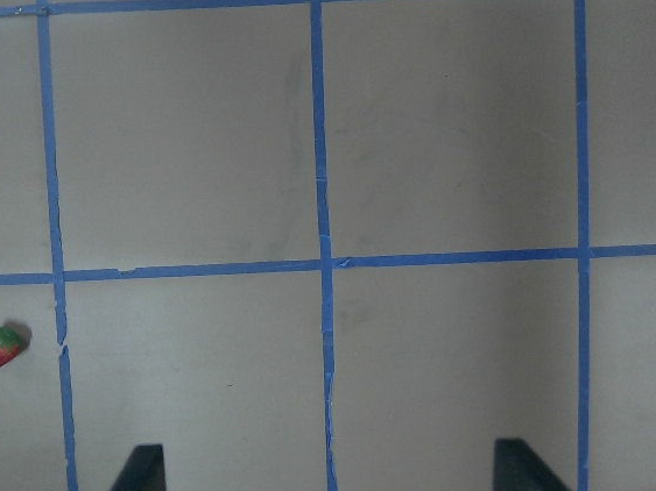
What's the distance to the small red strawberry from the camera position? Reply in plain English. Somewhere near 18.4 inches.
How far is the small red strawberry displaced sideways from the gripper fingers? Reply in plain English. 10.3 inches to the left, more or less.
